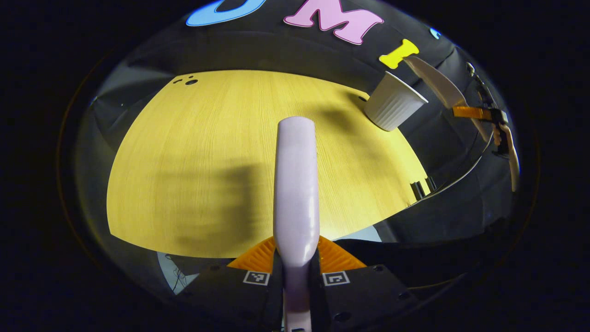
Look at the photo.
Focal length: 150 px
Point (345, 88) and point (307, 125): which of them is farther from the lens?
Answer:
Point (345, 88).
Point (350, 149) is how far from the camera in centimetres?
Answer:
Approximately 40.2 centimetres.
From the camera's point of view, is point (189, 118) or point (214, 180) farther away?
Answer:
Point (189, 118).
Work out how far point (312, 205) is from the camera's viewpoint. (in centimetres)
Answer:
Approximately 11.2 centimetres.
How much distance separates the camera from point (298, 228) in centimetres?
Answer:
Approximately 10.4 centimetres.
